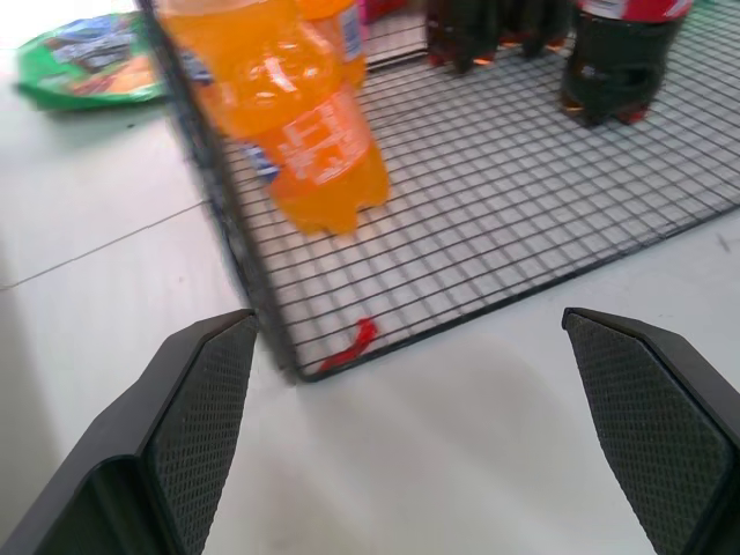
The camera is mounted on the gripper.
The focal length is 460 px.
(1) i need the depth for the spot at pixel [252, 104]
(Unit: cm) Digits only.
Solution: 19.6
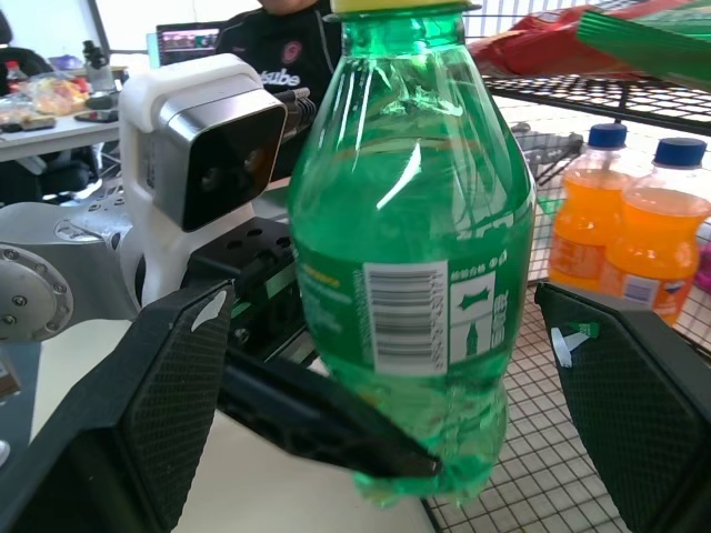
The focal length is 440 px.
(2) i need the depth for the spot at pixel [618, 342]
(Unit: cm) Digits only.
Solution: 7.1
